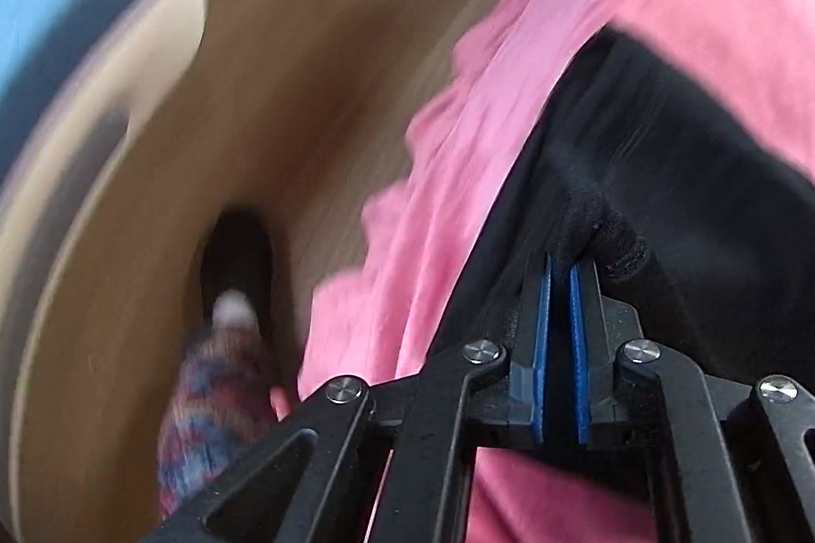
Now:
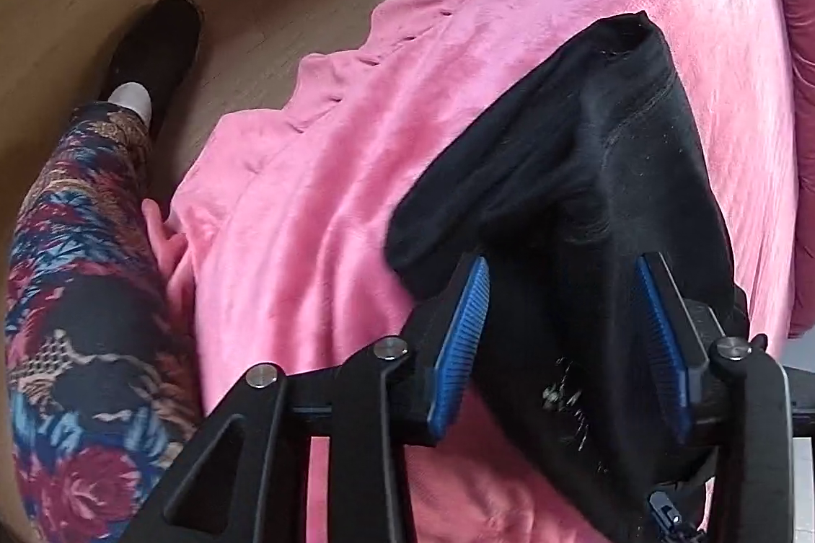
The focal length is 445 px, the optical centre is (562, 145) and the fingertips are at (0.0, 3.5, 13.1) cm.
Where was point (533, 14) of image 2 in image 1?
[524, 76]
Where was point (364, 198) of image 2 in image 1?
[416, 341]
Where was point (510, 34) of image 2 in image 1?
[508, 109]
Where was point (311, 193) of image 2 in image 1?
[377, 350]
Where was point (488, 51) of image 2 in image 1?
[494, 137]
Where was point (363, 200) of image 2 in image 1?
[415, 342]
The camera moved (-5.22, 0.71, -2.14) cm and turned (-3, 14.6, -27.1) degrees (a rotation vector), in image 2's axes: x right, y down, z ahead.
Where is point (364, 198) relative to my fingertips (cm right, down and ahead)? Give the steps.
In image 1: (416, 341)
Lens distortion: large, but it has little effect on this depth
Without the rotation = (416, 341) rotated by (3, -14.6, 27.1) degrees = (201, 215)
Parallax in x = 201 - 364 = -163 px
Pixels from centre = 201 - 562 = -361 px
Depth = (focal length * move right - pixels from centre * move ahead) / parallax = (445 * (-5.22) - (-361) * (-2.14)) / (-163) = (-2322.9 - 772.54) / (-163) = -3095.44 / (-163) = 19.0 cm
Right of the camera ~ -9.1 cm
Down from the camera ~ 2.5 cm
Offset = (right, down, depth) - fingertips = (-9.1, 2.5, 19.0) - (0.0, 3.5, 13.1) = (-9.1, -1.0, 5.9) cm
Would closing now pinch that exact spot? no
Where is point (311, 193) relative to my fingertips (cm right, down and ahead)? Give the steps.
In image 1: (377, 350)
Lens distortion: too large to triangulate
Depth by eye ~ 18.8 cm
Right of the camera ~ -12.0 cm
Down from the camera ~ 2.3 cm
Offset = (right, down, depth) - fingertips = (-12.0, 2.3, 18.8) - (0.0, 3.5, 13.1) = (-12.0, -1.2, 5.7) cm
Would closing now pinch that exact spot? no
